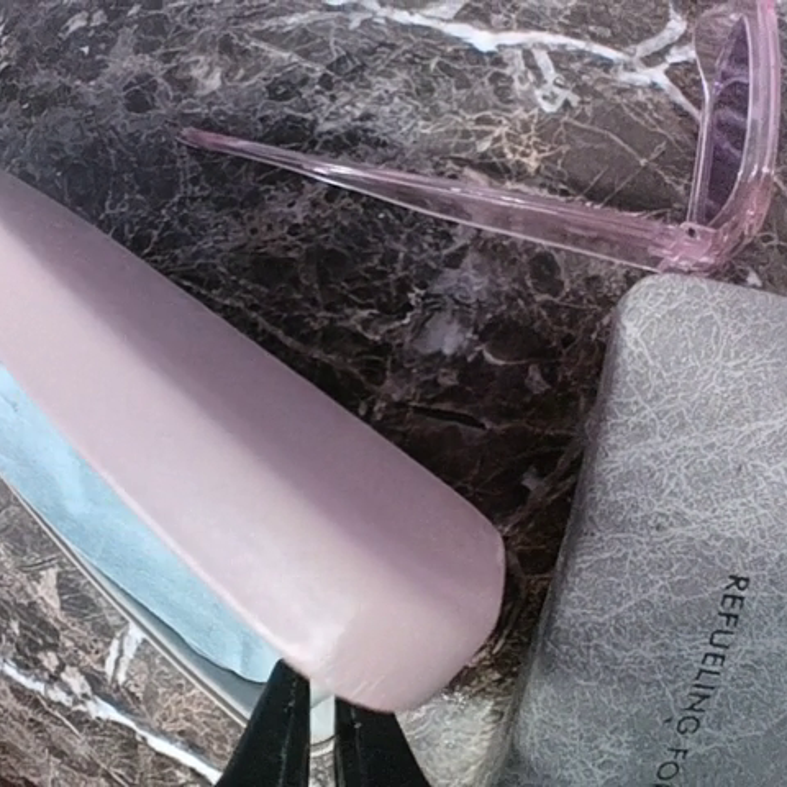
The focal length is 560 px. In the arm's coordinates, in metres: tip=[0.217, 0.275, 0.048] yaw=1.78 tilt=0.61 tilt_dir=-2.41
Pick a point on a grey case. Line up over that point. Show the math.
Grey case: at (697, 655)
Spot straight below the gripper: (375, 616)
Error right in the picture ≈ 0.068 m
Error up in the picture ≈ 0.005 m (measured parallel to the ground, though from here the point appears below the landing spot)
Picture right, in the arm's axes = (cos(yaw), sin(yaw)) = (cos(1.78), sin(1.78)) = (-0.208, 0.978)
Picture up, in the arm's axes = (-sin(yaw), cos(yaw)) = (-0.978, -0.208)
Move = error right × picture right + error up × picture up = 0.068 × (-0.208, 0.978) + 0.005 × (-0.978, -0.208) = (-0.019, 0.065) m
Goal = tip + move = (0.217, 0.275) + (-0.019, 0.065) = (0.198, 0.340) m
Distance to move = √((-0.019)² + 0.065²) = 0.068 m
Lined up to begin with (within 0.02 m)? 0.068 ≥ 0.02, so no
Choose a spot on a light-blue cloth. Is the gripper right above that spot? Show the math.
Light-blue cloth: at (15, 435)
Spot straight below the gripper: (375, 616)
Error right in the picture ≈ -0.117 m
Error up in the picture ≈ 0.044 m
Picture right, in the arm's axes = (cos(yaw), sin(yaw)) = (cos(1.78), sin(1.78)) = (-0.208, 0.978)
Picture up, in the arm's axes = (-sin(yaw), cos(yaw)) = (-0.978, -0.208)
Move = error right × picture right + error up × picture up = -0.117 × (-0.208, 0.978) + 0.044 × (-0.978, -0.208) = (-0.019, -0.124) m
Goal = tip + move = (0.217, 0.275) + (-0.019, -0.124) = (0.198, 0.151) m
Distance to move = √((-0.019)² + (-0.124)²) = 0.125 m
Lined up (within 0.02 m)? 0.125 ≥ 0.02, so no
